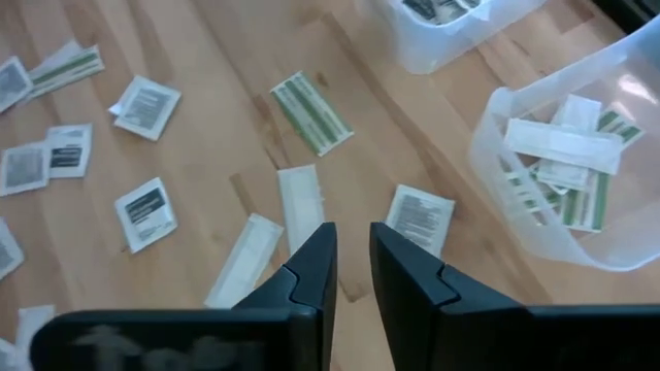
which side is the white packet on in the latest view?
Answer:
left
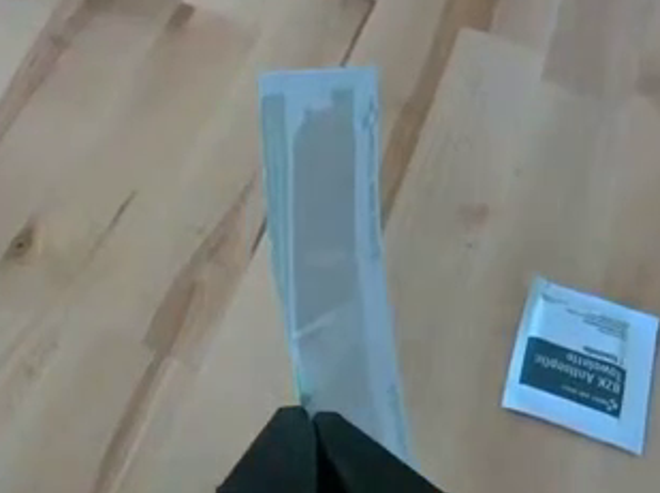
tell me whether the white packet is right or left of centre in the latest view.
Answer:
right
